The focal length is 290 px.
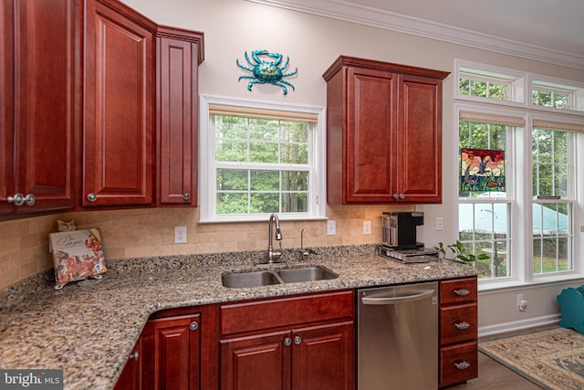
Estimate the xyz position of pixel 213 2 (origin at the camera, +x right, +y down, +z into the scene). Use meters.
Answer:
(-0.59, -1.46, 2.18)

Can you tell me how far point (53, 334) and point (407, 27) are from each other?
329 cm

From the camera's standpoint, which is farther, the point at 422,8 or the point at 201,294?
the point at 422,8

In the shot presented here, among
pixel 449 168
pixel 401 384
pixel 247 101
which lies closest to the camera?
pixel 401 384

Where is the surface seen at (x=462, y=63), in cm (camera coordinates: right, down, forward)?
(171, -132, 288)

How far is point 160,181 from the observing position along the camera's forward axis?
1.75 meters

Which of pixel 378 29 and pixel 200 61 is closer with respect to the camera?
pixel 200 61

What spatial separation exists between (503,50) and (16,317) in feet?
14.3

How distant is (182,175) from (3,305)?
1.02 meters

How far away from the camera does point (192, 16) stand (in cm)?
213

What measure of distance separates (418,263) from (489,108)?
74.8 inches

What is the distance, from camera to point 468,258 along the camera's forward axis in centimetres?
256

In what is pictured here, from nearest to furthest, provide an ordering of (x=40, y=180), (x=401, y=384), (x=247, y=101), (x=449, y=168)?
(x=40, y=180)
(x=401, y=384)
(x=247, y=101)
(x=449, y=168)

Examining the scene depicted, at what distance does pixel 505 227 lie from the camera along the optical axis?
3.12 meters

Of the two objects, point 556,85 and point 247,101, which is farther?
point 556,85

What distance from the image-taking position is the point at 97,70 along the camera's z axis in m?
1.46

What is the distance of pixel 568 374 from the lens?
225cm

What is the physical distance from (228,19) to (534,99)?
3372 millimetres

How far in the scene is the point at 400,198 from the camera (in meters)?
2.26

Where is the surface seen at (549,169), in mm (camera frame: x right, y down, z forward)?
(2963, -294, 3301)

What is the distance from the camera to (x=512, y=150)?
3109mm

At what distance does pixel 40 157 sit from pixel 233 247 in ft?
4.46

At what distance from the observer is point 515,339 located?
2.85 metres
